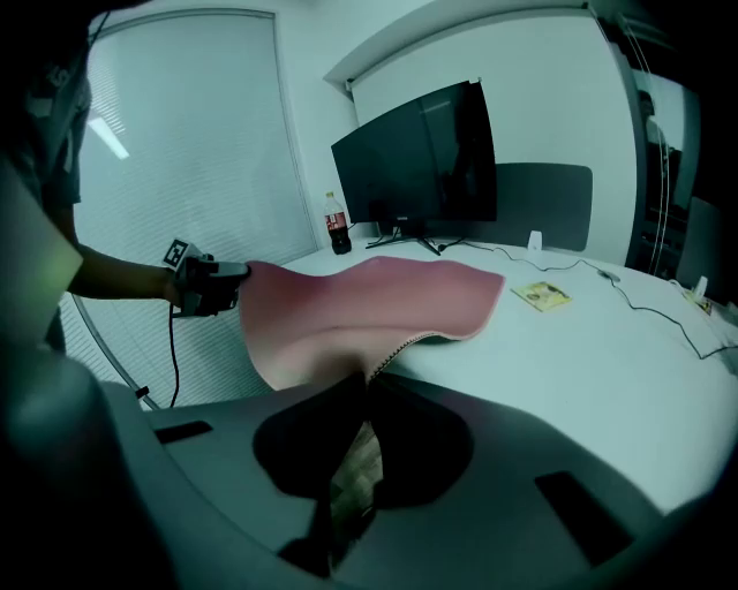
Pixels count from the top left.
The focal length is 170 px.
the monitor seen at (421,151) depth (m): 0.419
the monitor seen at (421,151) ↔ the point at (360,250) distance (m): 0.425
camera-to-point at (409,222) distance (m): 0.700
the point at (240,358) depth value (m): 0.681
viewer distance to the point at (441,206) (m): 0.476
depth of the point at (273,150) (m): 0.622
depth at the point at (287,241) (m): 0.783
